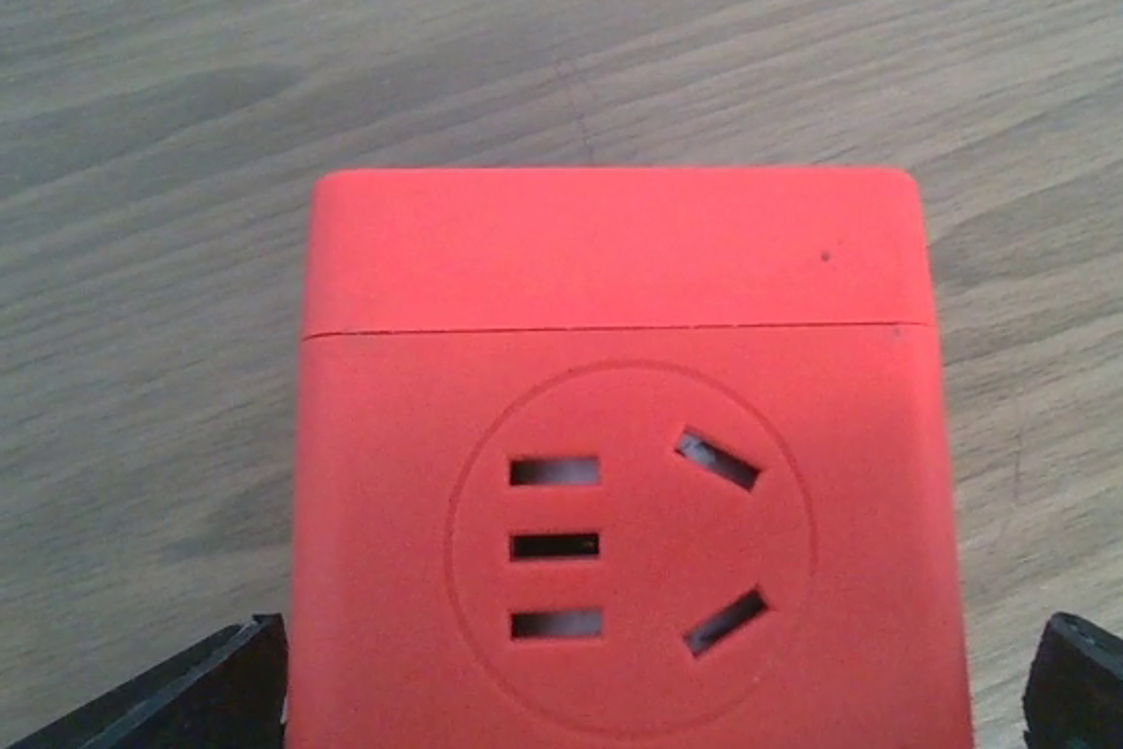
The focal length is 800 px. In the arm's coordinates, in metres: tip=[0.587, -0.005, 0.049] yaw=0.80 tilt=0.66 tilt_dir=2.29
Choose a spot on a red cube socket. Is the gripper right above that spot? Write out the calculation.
Red cube socket: pixel (630, 597)
Going straight down, the gripper lands at: (653, 669)
Gap right in the image ≈ -0.004 m
Gap up in the image ≈ 0.010 m
Image right, in the arm's axes = (cos(yaw), sin(yaw)) = (cos(0.80), sin(0.80)) = (0.697, 0.717)
Image up, in the arm's axes = (-sin(yaw), cos(yaw)) = (-0.717, 0.697)
Move = gap right · image right + gap up · image up = -0.004 · (0.697, 0.717) + 0.010 · (-0.717, 0.697) = (-0.010, 0.004) m
Goal = tip + move = (0.587, -0.005) + (-0.010, 0.004) = (0.577, -0.001) m
Length of the move = √((-0.010)² + 0.004²) = 0.011 m
Lined up (within 0.02 m)? 0.011 < 0.02, so yes
